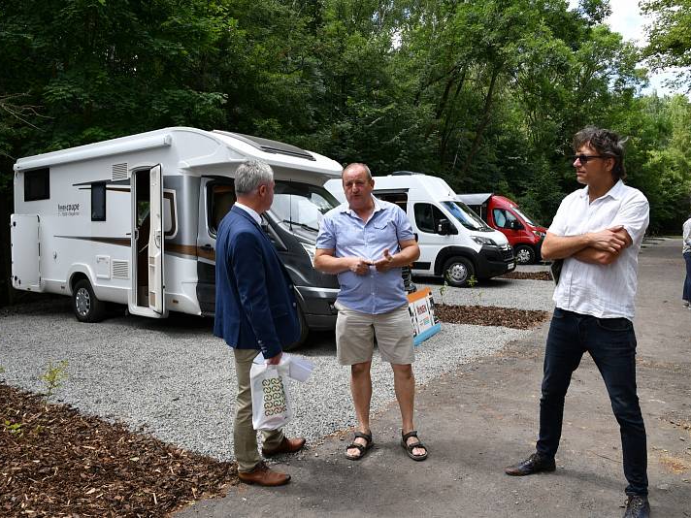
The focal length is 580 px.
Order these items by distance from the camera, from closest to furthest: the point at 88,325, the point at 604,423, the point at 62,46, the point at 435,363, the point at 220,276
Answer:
the point at 220,276
the point at 604,423
the point at 435,363
the point at 88,325
the point at 62,46

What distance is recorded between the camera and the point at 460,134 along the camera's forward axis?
28232 mm

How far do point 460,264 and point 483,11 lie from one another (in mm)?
14878

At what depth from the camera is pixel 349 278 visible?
3.95m

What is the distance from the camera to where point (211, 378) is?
19.7 feet

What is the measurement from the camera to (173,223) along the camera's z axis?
8.23 meters

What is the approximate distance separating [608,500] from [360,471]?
1449mm

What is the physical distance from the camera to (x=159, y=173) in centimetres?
804

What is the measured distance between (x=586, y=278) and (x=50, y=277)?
31.5ft

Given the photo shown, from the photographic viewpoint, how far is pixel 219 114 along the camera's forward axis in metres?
12.6

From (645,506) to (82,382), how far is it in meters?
5.07

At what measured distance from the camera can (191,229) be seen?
8.09 m

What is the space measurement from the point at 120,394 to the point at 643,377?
17.3 feet

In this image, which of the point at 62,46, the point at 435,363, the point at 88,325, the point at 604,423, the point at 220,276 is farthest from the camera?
the point at 62,46

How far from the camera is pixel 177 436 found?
4304mm

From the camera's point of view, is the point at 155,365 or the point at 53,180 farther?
the point at 53,180

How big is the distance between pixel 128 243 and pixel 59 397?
12.4ft

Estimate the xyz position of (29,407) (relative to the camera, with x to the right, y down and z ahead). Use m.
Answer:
(-2.70, 1.27, 4.91)

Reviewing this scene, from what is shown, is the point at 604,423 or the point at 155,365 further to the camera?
the point at 155,365

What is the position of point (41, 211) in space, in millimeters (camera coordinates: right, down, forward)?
(-5441, -842, 10281)

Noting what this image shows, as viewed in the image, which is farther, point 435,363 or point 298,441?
point 435,363

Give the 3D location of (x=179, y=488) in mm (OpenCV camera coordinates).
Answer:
(-994, 1370, 3450)

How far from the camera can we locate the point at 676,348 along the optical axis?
7607 mm
